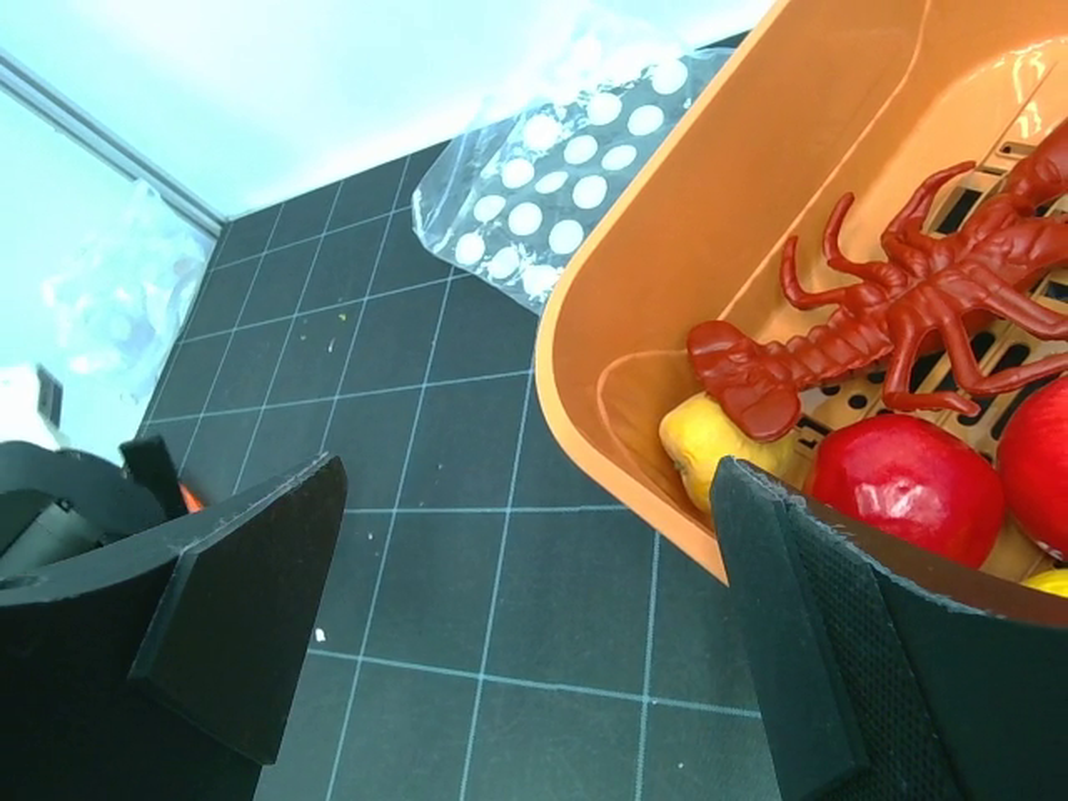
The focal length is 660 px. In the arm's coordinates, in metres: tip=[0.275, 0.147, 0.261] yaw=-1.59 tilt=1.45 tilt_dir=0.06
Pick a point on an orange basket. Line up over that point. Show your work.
Orange basket: pixel (846, 95)
Where the gripper would land: (778, 656)
Error right in the picture: about 0.106 m
Error up in the picture: about 0.254 m
Picture right, in the arm's axes = (cos(yaw), sin(yaw)) = (cos(-1.59), sin(-1.59)) = (-0.019, -1.000)
Picture up, in the arm's axes = (-sin(yaw), cos(yaw)) = (1.000, -0.019)
Move = error right * picture right + error up * picture up = 0.106 * (-0.019, -1.000) + 0.254 * (1.000, -0.019) = (0.252, -0.111) m
Target = tip + move = (0.275, 0.147) + (0.252, -0.111) = (0.527, 0.036) m
Distance to move = sqrt(0.252^2 + (-0.111)^2) = 0.275 m
Lined up already (within 0.02 m)? 0.275 >= 0.02, so no
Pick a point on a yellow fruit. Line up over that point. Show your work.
Yellow fruit: pixel (698, 434)
Where the gripper would land: (778, 656)
Error right in the picture: about -0.002 m
Error up in the picture: about 0.087 m
Picture right, in the arm's axes = (cos(yaw), sin(yaw)) = (cos(-1.59), sin(-1.59)) = (-0.019, -1.000)
Picture up, in the arm's axes = (-sin(yaw), cos(yaw)) = (1.000, -0.019)
Move = error right * picture right + error up * picture up = -0.002 * (-0.019, -1.000) + 0.087 * (1.000, -0.019) = (0.087, 0.000) m
Target = tip + move = (0.275, 0.147) + (0.087, 0.000) = (0.362, 0.147) m
Distance to move = sqrt(0.087^2 + 0.000^2) = 0.087 m
Lined up already (within 0.02 m)? 0.087 >= 0.02, so no
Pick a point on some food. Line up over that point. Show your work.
Food: pixel (891, 471)
Where the gripper would land: (778, 656)
Error right in the picture: about 0.074 m
Error up in the picture: about 0.046 m
Picture right, in the arm's axes = (cos(yaw), sin(yaw)) = (cos(-1.59), sin(-1.59)) = (-0.019, -1.000)
Picture up, in the arm's axes = (-sin(yaw), cos(yaw)) = (1.000, -0.019)
Move = error right * picture right + error up * picture up = 0.074 * (-0.019, -1.000) + 0.046 * (1.000, -0.019) = (0.045, -0.075) m
Target = tip + move = (0.275, 0.147) + (0.045, -0.075) = (0.320, 0.072) m
Distance to move = sqrt(0.045^2 + (-0.075)^2) = 0.087 m
Lined up already (within 0.02 m)? 0.087 >= 0.02, so no
